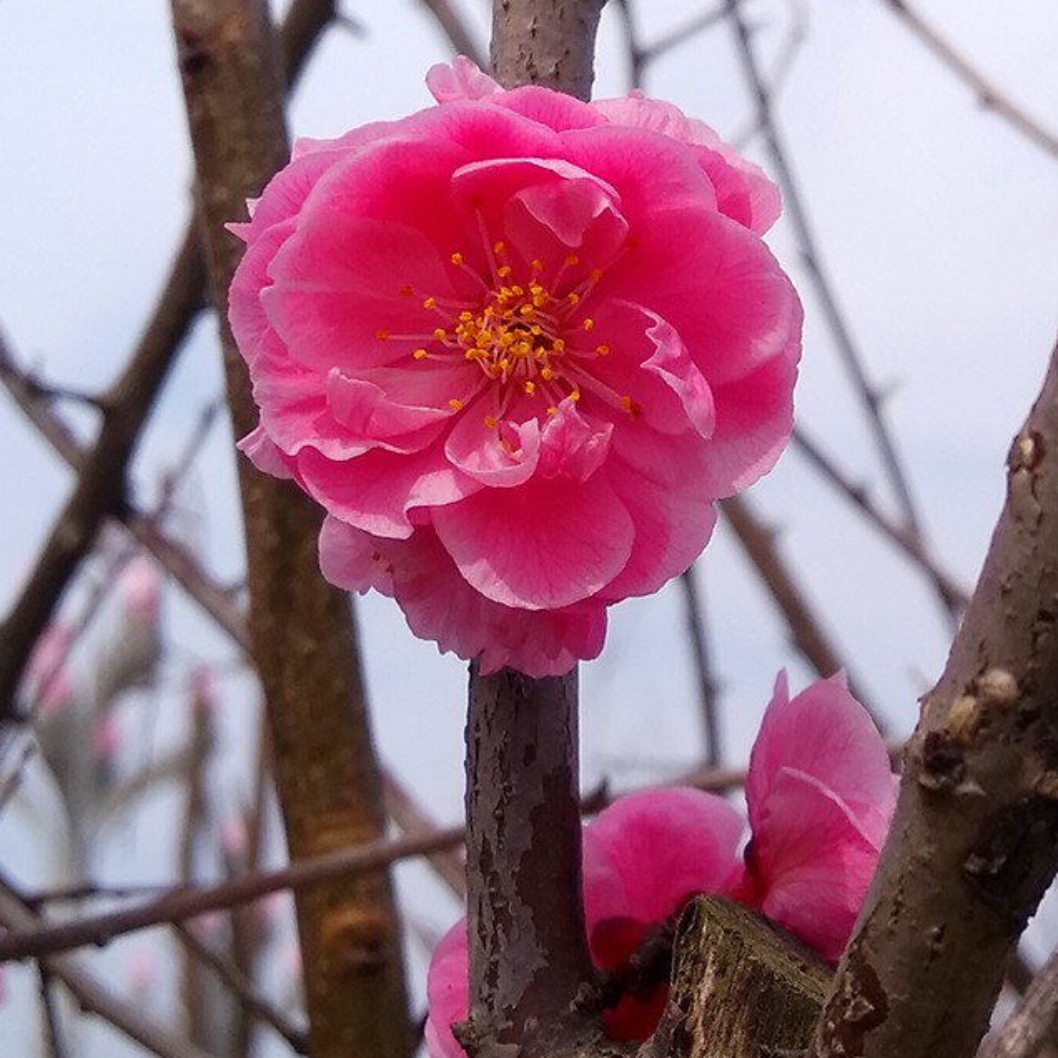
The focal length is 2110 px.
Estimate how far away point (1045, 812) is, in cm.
9.3
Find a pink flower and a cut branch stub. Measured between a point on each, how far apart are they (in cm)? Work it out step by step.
Pink flower: pixel (518, 356), depth ≈ 13.2 cm
Cut branch stub: pixel (741, 1012), depth ≈ 12.2 cm
Difference across the image ≈ 4.1 cm
Depth difference = 13.2 − 12.2 = 1.0 cm
Distance = √(difference across the image² + depth difference²) = √(4.1² + 1.0²) = 4.2 cm
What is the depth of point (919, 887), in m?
0.096
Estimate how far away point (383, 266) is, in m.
0.131
